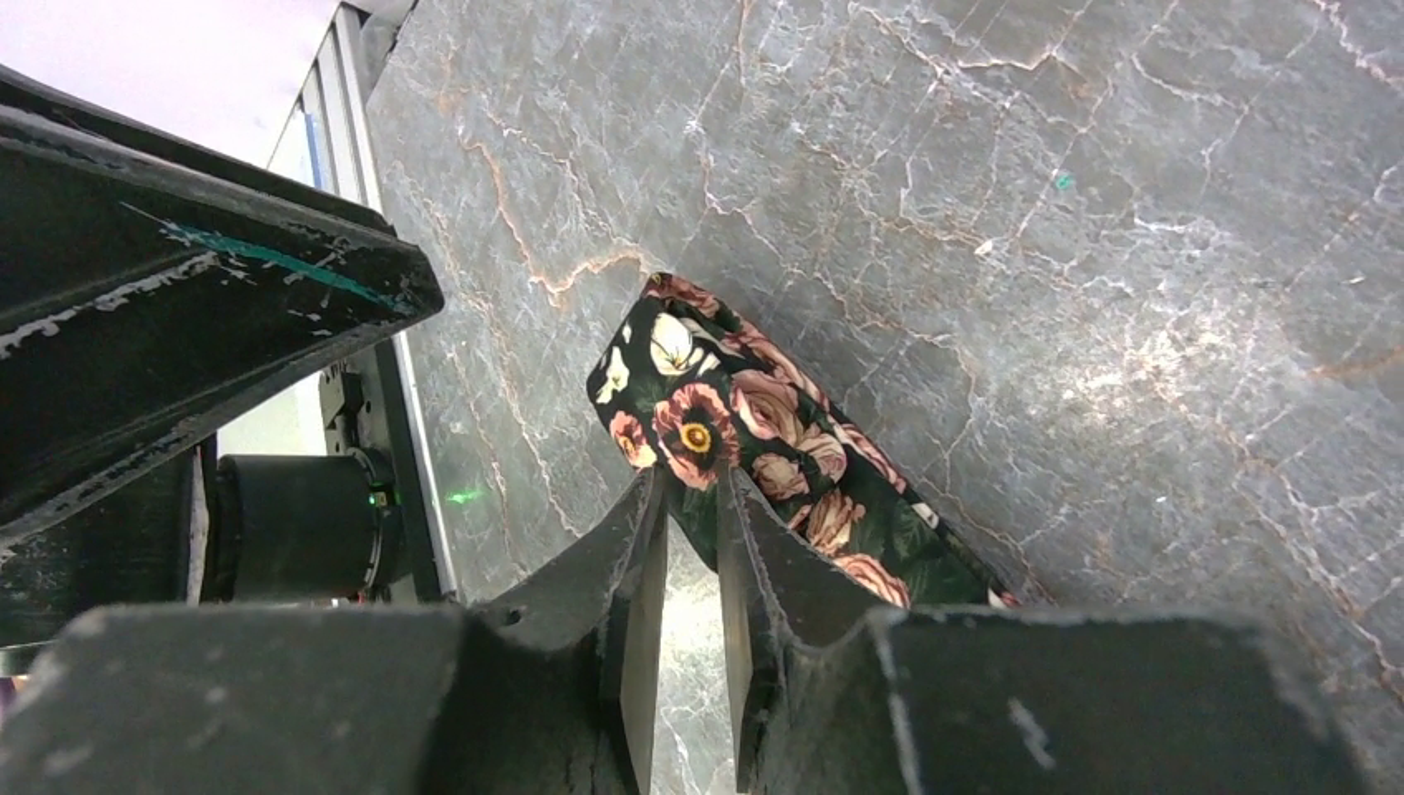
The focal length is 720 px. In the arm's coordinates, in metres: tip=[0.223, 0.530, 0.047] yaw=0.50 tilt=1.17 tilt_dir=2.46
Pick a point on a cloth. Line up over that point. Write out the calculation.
Cloth: at (704, 398)
Where the gripper would land: (791, 482)
Offset right in the image: about 0.000 m
Offset up in the image: about 0.018 m
Image right, in the arm's axes = (cos(yaw), sin(yaw)) = (cos(0.50), sin(0.50)) = (0.878, 0.479)
Image up, in the arm's axes = (-sin(yaw), cos(yaw)) = (-0.479, 0.878)
Move = offset right * image right + offset up * image up = 0.000 * (0.878, 0.479) + 0.018 * (-0.479, 0.878) = (-0.009, 0.016) m
New position = tip + move = (0.223, 0.530) + (-0.009, 0.016) = (0.214, 0.546) m
Length of the move = sqrt((-0.009)^2 + 0.016^2) = 0.018 m
Lined up before moving (within 0.02 m)? 0.018 < 0.02, so yes
